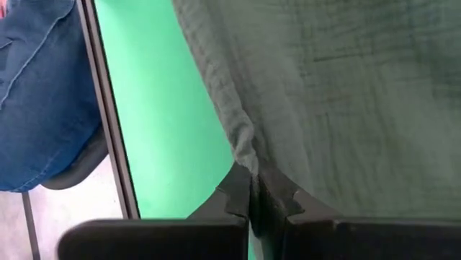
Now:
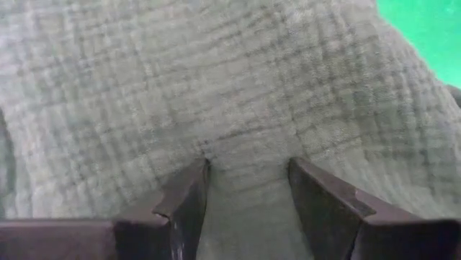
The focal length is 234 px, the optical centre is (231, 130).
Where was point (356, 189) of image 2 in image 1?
on the gripper
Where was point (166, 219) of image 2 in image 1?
on the gripper
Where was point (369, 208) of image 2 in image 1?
on the gripper
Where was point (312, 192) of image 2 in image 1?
on the gripper
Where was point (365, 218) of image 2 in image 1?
on the gripper
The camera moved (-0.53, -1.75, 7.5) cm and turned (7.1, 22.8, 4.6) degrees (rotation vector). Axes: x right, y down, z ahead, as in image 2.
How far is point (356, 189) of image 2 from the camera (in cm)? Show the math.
In image 1: it moves with the camera, so can't triangulate
Estimated depth: about 7.2 cm
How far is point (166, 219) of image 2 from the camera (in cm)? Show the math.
In image 1: it moves with the camera, so can't triangulate
Estimated depth: about 5.5 cm
